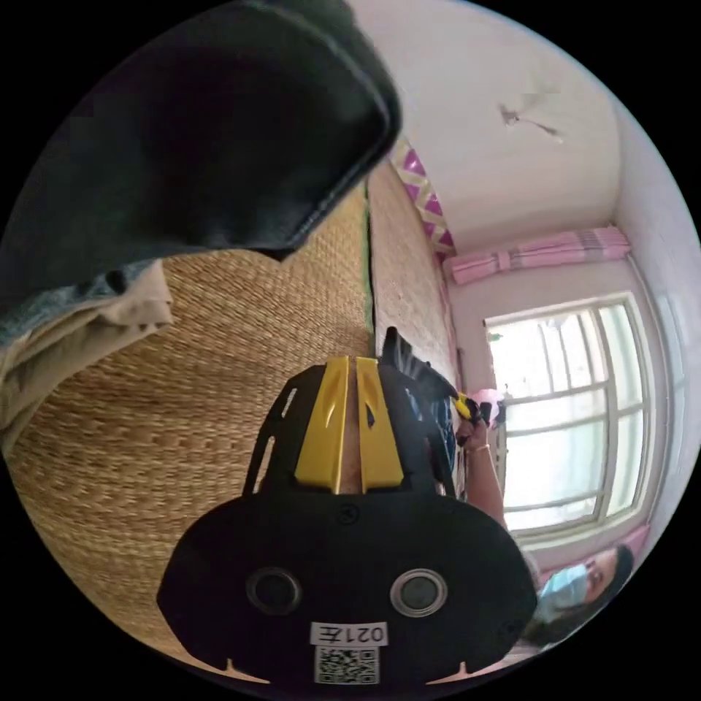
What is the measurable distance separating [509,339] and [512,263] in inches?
27.80

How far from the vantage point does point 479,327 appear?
1.629 metres

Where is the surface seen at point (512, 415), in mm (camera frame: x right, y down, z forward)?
(1391, 530, 1448)

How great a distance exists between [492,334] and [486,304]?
28.7 cm

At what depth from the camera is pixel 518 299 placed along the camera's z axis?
1.468m

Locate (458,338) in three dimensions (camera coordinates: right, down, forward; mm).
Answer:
(925, -154, 1694)

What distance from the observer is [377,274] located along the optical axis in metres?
0.286

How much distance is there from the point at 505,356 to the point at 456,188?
152.0 centimetres

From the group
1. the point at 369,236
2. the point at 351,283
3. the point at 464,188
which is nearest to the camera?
the point at 351,283

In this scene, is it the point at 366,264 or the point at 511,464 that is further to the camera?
the point at 511,464

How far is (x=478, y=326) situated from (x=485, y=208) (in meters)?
1.075

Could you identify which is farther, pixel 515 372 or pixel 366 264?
pixel 515 372

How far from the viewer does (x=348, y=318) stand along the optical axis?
0.626 ft

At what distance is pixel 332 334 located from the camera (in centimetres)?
16.5

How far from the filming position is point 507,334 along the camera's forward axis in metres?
1.606

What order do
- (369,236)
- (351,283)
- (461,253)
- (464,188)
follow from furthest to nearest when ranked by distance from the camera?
(461,253) > (464,188) > (369,236) > (351,283)

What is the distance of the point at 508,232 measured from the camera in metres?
1.439

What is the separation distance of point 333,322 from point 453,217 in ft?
6.471

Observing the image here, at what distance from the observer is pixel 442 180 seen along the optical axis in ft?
3.834

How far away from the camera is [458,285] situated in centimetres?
180.0

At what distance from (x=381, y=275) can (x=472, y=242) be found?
2.018 m

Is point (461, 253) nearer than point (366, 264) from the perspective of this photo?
No

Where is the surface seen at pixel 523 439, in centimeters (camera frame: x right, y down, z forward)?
(147.8, 73.7, 134.3)
